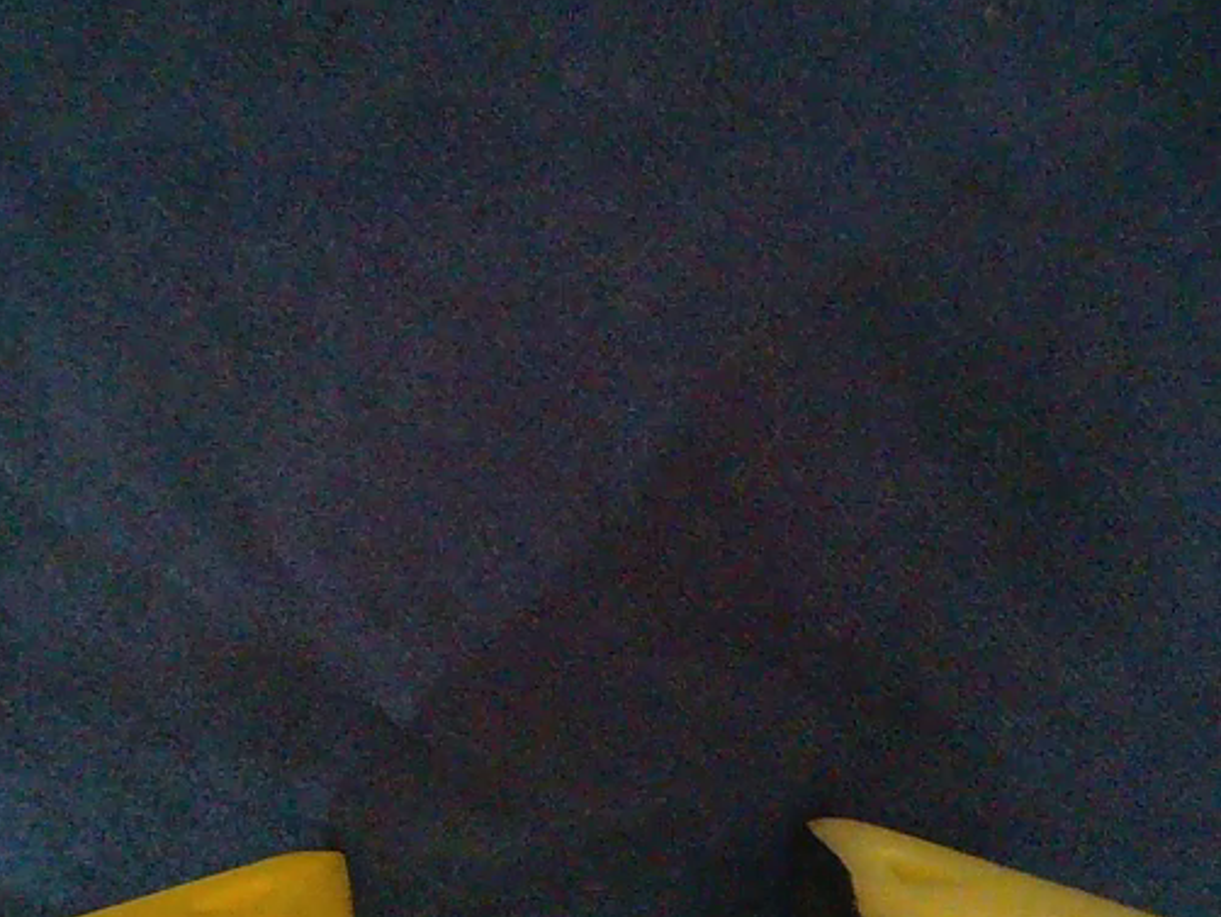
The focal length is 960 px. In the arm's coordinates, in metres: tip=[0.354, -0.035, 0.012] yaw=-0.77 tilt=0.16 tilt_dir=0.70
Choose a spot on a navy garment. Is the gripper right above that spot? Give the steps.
Navy garment: at (516, 419)
Spot straight below the gripper: (569, 861)
Offset right in the image ≈ -0.004 m
Offset up in the image ≈ 0.044 m
Image right, in the arm's axes = (cos(yaw), sin(yaw)) = (cos(-0.77), sin(-0.77)) = (0.718, -0.696)
Image up, in the arm's axes = (-sin(yaw), cos(yaw)) = (0.696, 0.718)
Move = offset right · image right + offset up · image up = -0.004 · (0.718, -0.696) + 0.044 · (0.696, 0.718) = (0.028, 0.034) m
New position = tip + move = (0.354, -0.035) + (0.028, 0.034) = (0.382, -0.001) m
Distance to move = √(0.028² + 0.034²) = 0.044 m
Lined up (within 0.02 m)? 0.044 ≥ 0.02, so no
